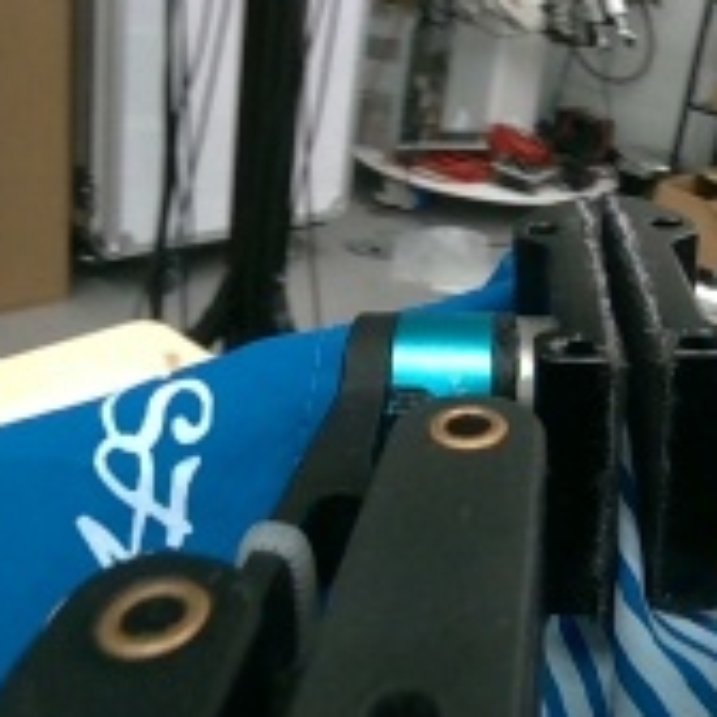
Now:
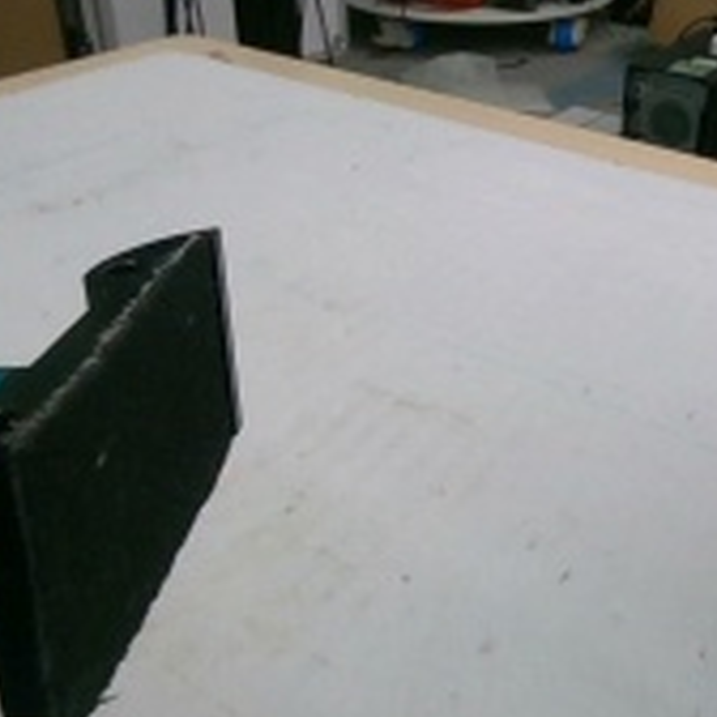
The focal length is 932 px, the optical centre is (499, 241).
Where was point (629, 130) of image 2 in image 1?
hidden
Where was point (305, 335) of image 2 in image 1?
out of view
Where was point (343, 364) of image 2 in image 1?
out of view
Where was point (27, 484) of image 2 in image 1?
on the gripper
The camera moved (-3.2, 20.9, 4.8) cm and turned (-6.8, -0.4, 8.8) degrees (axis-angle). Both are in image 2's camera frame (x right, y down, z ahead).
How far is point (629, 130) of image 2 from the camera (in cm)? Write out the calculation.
In image 1: hidden, so can't triangulate
Estimated depth: about 176.1 cm
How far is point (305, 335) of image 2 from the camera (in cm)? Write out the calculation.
In image 1: out of view, so can't triangulate
Estimated depth: about 37.5 cm
